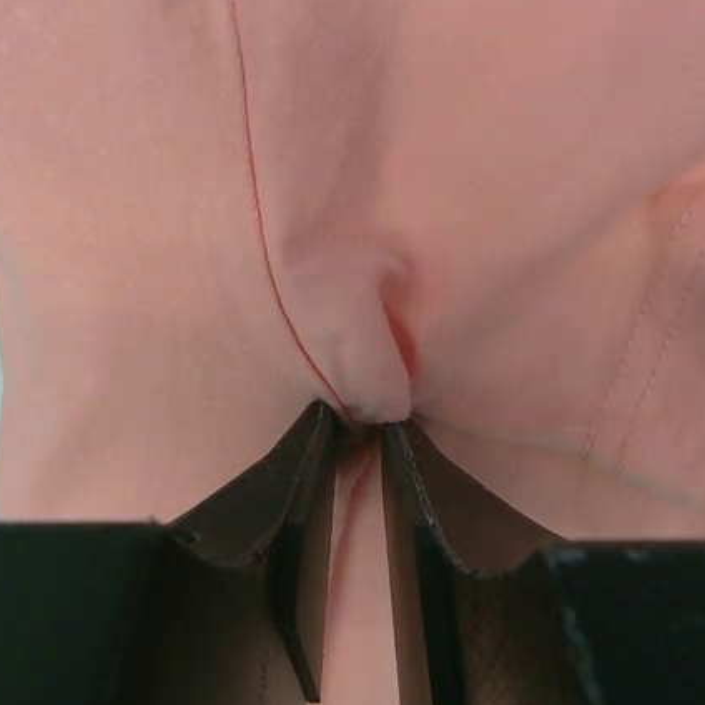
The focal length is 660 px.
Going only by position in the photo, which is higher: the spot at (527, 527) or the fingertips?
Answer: the fingertips
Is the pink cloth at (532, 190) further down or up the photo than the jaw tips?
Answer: up
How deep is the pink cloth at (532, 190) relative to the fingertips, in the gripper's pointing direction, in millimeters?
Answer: 23 millimeters
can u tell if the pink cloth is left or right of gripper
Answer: right
